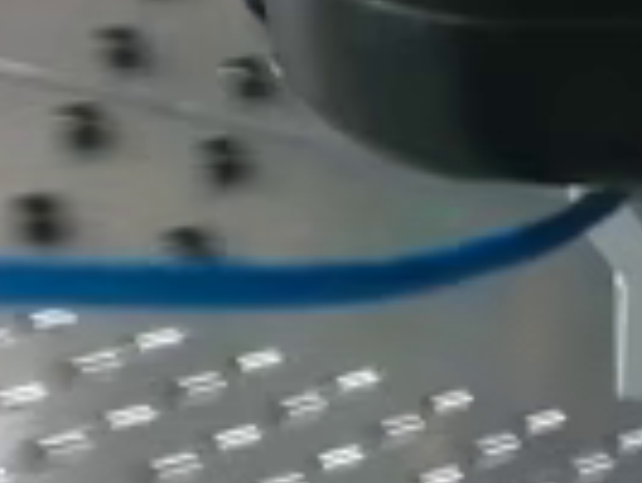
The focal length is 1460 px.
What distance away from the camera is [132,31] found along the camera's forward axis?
1.192 ft

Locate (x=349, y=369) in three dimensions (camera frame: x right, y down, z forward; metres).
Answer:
(0.006, 0.026, 0.301)

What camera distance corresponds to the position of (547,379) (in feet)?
1.005

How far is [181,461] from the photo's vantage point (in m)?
0.279

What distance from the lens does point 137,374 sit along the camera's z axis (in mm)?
293

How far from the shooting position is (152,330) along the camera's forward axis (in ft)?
0.986

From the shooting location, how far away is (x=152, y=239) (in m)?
0.318

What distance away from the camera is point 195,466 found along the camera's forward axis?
0.915 ft

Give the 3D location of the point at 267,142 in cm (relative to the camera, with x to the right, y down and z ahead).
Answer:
(-1.2, -2.3, 34.6)

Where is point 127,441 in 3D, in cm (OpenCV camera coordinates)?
(-3.5, 3.7, 28.1)

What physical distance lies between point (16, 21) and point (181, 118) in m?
0.047

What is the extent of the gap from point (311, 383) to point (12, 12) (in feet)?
0.415

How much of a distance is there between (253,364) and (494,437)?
50mm

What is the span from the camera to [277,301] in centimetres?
30.5

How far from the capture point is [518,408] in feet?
0.983

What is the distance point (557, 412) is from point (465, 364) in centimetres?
2.2
